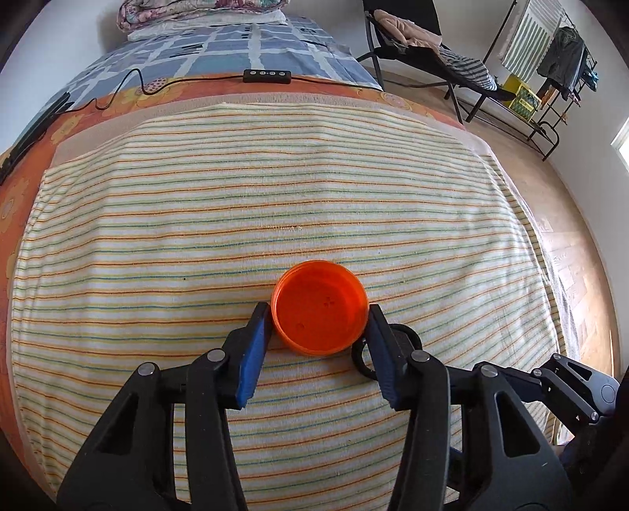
The distance from the camera to the spot at 376,436 comes out to 10.1 cm.
The spot at 436,314 lies at roughly 14.3 cm from the camera.
Comparing the spot at 358,212 with the spot at 167,374, the object at greater depth is the spot at 358,212.
The segment joining the spot at 358,212 and the spot at 436,314 has a length of 8.9 cm.
The distance from the camera to the spot at 488,330 comes out to 14.8 cm.
Going straight from the spot at 502,232 to the spot at 376,436 covers 23.3 cm.
The distance from the camera to the spot at 138,98 comes out to 21.9 cm.
Measured point to point, the spot at 488,330 and the spot at 138,98 are 47.5 cm apart.
